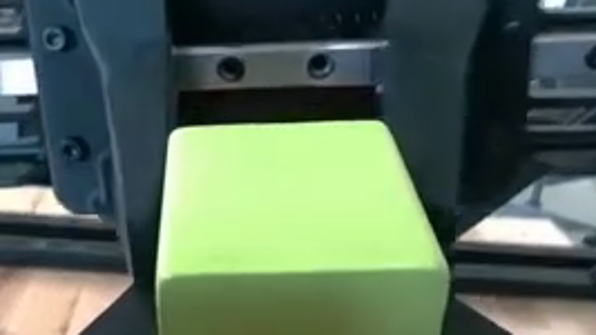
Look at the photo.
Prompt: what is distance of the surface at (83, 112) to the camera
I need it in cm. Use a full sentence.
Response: The surface at (83, 112) lies at roughly 15.2 centimetres from the camera.

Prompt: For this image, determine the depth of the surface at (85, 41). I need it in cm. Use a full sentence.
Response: Measured from the camera, the surface at (85, 41) is 13.2 centimetres away.

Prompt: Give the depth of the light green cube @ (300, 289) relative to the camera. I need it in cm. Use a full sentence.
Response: The light green cube @ (300, 289) lies at roughly 7.1 centimetres from the camera.

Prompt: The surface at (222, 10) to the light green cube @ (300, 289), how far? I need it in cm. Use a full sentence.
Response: Measured point to point, the surface at (222, 10) and the light green cube @ (300, 289) are 10.5 centimetres apart.

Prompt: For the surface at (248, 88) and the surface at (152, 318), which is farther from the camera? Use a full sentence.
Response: Of the surface at (248, 88) and the surface at (152, 318), the more distant from the viewpoint is the surface at (248, 88).

